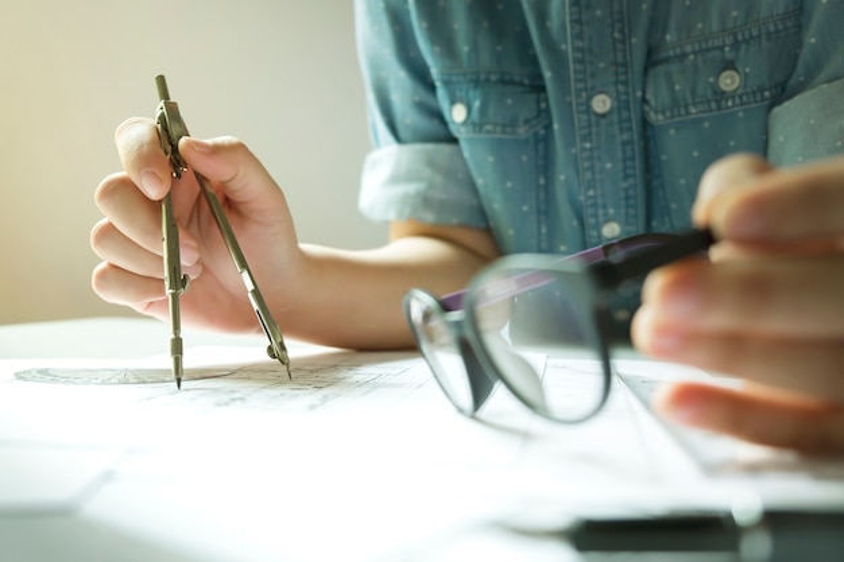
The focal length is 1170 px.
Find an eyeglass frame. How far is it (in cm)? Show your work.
Pixel: (595, 289)
Edges: (425, 359), (711, 232)
Apparent span = √((711 - 425)² + (359 - 232)²) = 313 px
Actual span ≈ 11.1 cm
Depth = focal length · actual span / apparent span = 1170 · 11.1 / 313 = 41.5 cm
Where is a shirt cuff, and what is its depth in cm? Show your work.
Pixel: (419, 186)
Edges: (363, 175), (479, 198)
Apparent span = √((479 - 363)² + (198 - 175)²) = 118 px
Actual span ≈ 8.4 cm
Depth = focal length · actual span / apparent span = 1170 · 8.4 / 118 = 83.3 cm
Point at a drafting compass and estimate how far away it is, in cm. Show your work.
Pixel: (171, 239)
Edges: (155, 77), (287, 373)
Apparent span = √((287 - 155)² + (373 - 77)²) = 324 px
Actual span ≈ 16.6 cm
Depth = focal length · actual span / apparent span = 1170 · 16.6 / 324 = 59.9 cm
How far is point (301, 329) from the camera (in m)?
0.703
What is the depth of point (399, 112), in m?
0.845
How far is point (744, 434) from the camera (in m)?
0.403
